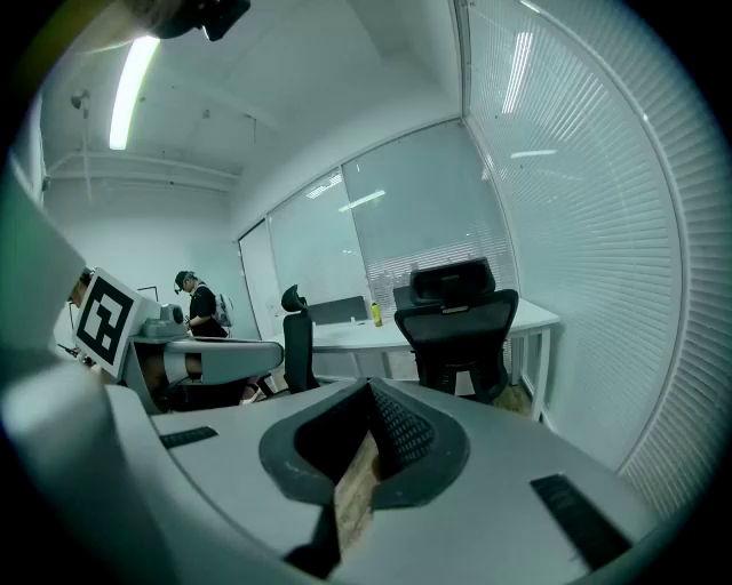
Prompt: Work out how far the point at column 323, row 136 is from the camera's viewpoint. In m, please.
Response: 1.600 m

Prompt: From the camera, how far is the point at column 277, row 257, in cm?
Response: 209.9 cm

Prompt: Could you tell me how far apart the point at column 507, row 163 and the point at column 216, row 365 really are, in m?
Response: 1.474 m

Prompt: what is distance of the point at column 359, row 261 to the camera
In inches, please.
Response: 63.9 in

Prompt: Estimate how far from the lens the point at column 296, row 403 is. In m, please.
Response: 0.070 m

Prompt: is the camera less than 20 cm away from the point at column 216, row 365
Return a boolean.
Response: True

